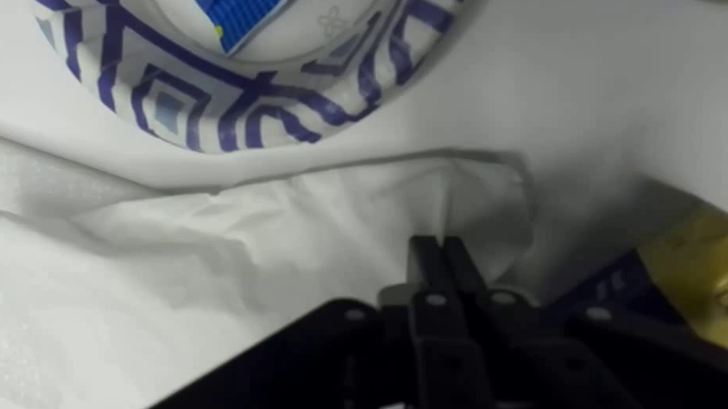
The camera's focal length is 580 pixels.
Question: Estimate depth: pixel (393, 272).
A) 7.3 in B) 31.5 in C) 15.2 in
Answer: A

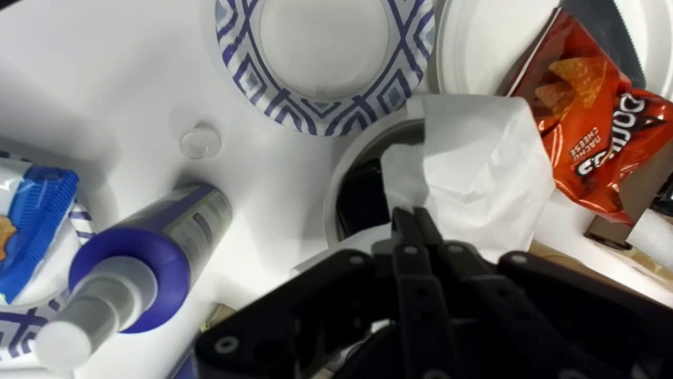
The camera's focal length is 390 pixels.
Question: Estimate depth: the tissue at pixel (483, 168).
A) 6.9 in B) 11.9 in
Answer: A

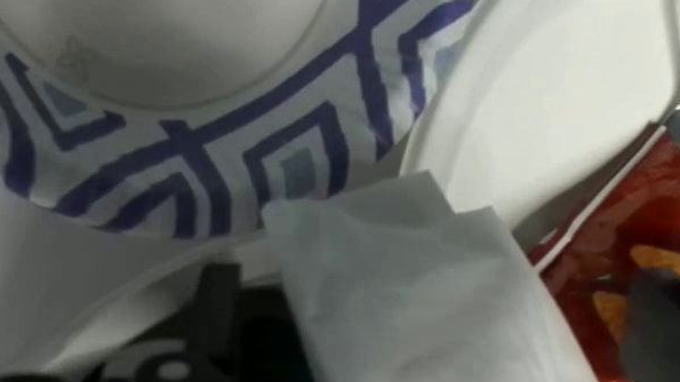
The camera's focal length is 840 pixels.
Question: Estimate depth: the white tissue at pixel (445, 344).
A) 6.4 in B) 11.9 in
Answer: A

